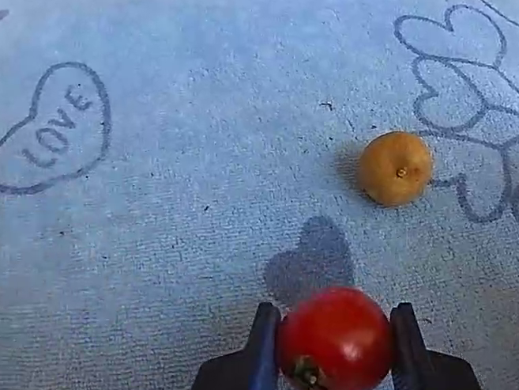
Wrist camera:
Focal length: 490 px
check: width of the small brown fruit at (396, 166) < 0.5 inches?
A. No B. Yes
A. No
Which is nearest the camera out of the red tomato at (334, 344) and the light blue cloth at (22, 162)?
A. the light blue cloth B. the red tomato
B. the red tomato
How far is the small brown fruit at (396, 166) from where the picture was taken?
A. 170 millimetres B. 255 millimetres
A. 170 millimetres
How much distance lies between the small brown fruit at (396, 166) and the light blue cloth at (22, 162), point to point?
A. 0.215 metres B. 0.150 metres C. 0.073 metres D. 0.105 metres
B. 0.150 metres
